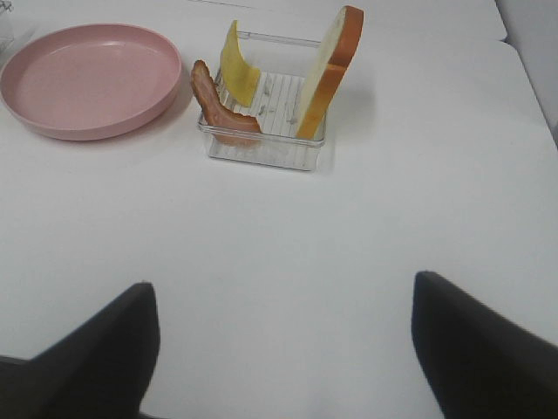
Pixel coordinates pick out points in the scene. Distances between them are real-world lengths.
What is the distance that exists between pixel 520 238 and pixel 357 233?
0.161 meters

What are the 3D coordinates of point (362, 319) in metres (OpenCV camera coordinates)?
(0.070, 0.106, 0.369)

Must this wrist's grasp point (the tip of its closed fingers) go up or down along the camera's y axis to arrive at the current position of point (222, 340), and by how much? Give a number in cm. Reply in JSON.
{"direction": "down", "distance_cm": 8.7}

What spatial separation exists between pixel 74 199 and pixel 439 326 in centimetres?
40.9

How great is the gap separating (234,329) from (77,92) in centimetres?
35.3

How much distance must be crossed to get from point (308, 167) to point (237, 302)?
0.567 feet

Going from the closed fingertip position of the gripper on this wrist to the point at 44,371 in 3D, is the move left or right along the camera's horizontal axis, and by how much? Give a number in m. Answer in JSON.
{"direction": "left", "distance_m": 0.041}

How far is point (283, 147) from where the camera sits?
456 mm

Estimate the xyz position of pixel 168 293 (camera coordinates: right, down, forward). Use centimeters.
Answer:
(-9.5, 8.5, 37.5)

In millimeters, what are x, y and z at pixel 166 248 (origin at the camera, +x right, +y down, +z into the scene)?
(-105, 50, 403)

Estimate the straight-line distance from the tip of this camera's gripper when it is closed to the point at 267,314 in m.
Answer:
0.257

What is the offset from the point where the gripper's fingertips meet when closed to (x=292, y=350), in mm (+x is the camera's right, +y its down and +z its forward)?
(10, 94, 229)

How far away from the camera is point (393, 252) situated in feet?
1.359

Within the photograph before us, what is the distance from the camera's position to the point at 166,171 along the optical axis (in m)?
0.463

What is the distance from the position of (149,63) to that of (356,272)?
1.252 feet

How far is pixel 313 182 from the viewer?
1.528ft

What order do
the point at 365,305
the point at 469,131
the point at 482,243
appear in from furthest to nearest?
the point at 469,131 → the point at 482,243 → the point at 365,305

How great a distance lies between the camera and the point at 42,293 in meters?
0.369

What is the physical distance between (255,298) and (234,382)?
2.75 inches

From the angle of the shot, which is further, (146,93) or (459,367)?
(146,93)

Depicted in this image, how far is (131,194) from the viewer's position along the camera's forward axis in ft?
1.448

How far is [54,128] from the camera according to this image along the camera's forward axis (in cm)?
45.6

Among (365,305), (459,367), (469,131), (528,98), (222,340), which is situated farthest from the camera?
(528,98)

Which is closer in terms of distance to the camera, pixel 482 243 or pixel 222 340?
pixel 222 340

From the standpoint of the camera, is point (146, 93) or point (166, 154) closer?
point (166, 154)

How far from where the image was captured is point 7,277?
14.83 inches

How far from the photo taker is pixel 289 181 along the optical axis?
0.465m
